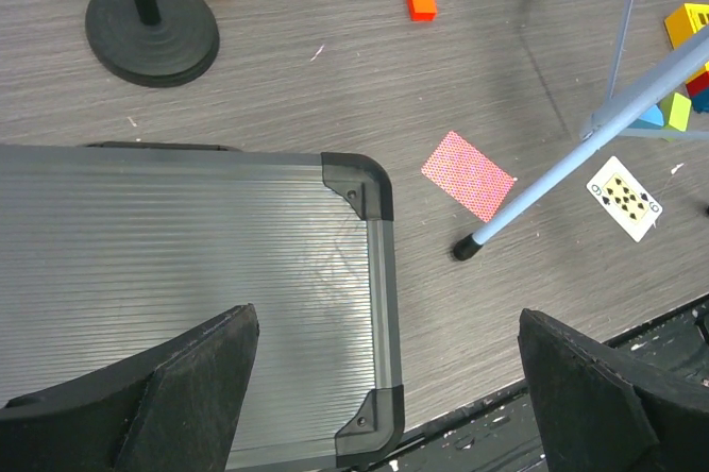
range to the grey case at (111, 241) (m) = 0.268
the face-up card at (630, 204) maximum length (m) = 0.088
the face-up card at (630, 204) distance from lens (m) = 0.529
